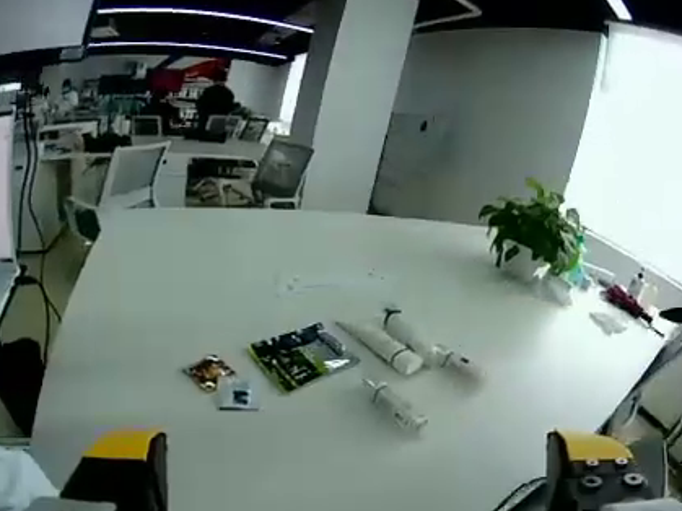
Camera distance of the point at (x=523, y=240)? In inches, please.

about 41.6 in

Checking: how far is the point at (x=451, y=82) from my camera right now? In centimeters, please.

about 321.3 cm

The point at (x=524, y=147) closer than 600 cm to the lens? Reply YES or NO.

YES

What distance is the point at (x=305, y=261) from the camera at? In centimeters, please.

about 89.9 cm

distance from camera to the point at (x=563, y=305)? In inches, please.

about 38.8 in

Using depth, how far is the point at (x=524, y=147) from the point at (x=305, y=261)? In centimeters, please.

about 252.6 cm

